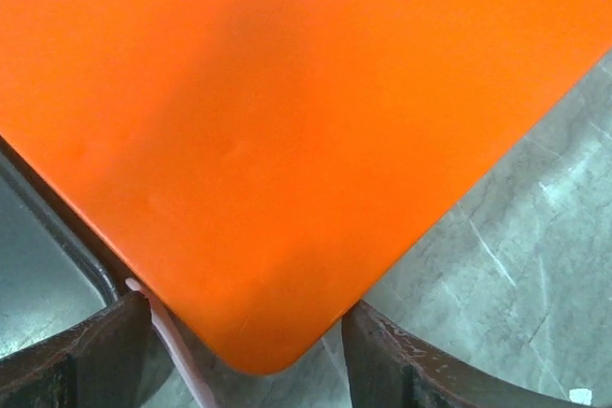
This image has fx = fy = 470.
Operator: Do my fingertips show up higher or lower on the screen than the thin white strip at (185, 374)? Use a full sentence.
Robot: In the image, the fingertips appear higher than the thin white strip at (185, 374).
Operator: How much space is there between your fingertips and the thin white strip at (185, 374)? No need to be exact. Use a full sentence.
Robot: The distance separating the thin white strip at (185, 374) from the fingertips is 5 centimetres.
